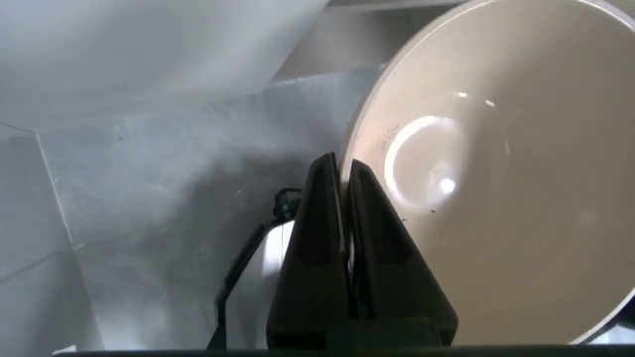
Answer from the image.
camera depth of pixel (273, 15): 0.311 m
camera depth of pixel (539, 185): 0.162 m
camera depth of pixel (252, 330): 0.544 m
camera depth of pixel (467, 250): 0.168 m
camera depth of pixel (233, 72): 0.479 m
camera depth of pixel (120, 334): 0.683 m
